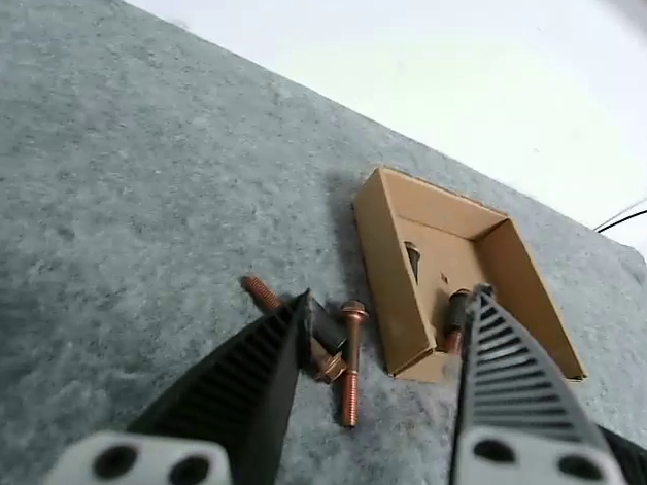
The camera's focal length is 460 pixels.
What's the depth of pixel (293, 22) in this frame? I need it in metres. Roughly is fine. Estimated at 0.41 m.
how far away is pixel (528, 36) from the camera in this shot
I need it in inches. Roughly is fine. Its depth is about 17 in.
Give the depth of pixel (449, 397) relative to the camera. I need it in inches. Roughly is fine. Roughly 12 in from the viewpoint.
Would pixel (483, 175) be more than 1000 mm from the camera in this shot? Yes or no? no
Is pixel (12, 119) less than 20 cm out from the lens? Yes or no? no
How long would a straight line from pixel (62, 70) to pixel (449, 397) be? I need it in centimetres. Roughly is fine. ~33 cm
